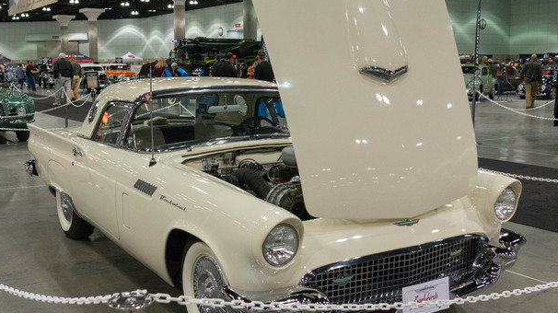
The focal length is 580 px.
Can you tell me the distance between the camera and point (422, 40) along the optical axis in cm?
370

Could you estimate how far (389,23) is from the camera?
357 cm

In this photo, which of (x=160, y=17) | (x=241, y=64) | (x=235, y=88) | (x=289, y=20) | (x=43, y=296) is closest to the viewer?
(x=43, y=296)

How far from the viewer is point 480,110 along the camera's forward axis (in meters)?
19.0

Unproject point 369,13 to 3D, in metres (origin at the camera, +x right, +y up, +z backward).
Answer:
(0.55, 0.87, -3.52)

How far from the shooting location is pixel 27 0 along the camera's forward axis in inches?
560

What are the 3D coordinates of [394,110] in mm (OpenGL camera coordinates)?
(674, 266, -3386)

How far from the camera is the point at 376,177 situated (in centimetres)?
315

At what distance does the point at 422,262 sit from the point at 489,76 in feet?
67.6

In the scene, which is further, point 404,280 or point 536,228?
point 536,228

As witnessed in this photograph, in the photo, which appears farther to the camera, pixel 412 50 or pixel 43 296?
pixel 412 50

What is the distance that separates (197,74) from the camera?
72.1 feet

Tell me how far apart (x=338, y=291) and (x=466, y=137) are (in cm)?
139

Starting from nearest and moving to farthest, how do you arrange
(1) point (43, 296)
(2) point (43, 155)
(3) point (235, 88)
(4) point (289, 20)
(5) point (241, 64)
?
(1) point (43, 296) < (4) point (289, 20) < (3) point (235, 88) < (2) point (43, 155) < (5) point (241, 64)

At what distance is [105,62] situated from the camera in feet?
164

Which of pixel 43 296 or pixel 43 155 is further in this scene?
pixel 43 155

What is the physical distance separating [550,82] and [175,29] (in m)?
21.5

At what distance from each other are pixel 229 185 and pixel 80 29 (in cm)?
5594

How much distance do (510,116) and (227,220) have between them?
51.0 feet

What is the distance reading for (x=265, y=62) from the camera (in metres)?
11.9

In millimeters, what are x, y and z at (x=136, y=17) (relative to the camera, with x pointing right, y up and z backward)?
(-13364, 13016, -53813)

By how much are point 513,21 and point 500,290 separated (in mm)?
35924

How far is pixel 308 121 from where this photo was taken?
3.17 metres
